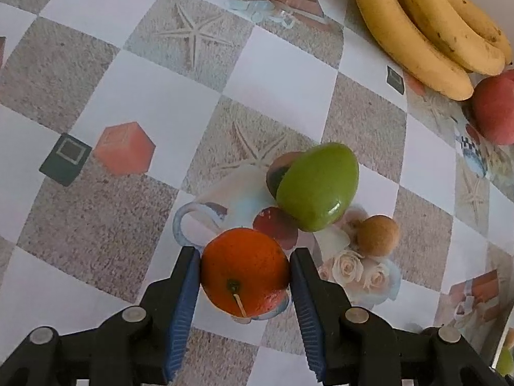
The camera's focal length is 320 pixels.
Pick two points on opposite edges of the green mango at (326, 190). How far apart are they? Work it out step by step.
Real size ≈ 3.5 cm
Edges: (297, 158), (345, 210)
Size in the image = √((345 − 297)² + (210 − 158)²) = 71 px
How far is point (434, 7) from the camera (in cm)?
19.3
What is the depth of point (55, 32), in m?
0.153
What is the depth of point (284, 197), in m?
0.148
